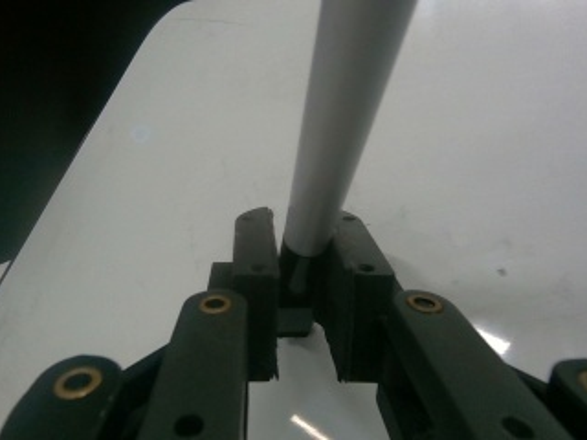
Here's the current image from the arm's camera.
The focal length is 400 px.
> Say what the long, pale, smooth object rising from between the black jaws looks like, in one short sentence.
It looks like a plain whitish-grey rod or tube.
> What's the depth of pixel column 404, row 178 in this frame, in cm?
about 12.4 cm
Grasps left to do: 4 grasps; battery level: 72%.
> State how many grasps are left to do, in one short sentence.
There are 4 grasps left to do.
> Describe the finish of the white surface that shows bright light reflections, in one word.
Glossy
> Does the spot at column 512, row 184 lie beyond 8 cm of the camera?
yep
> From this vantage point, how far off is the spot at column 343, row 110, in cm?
about 6.1 cm
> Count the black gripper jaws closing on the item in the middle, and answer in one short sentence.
There are two black gripper jaws.
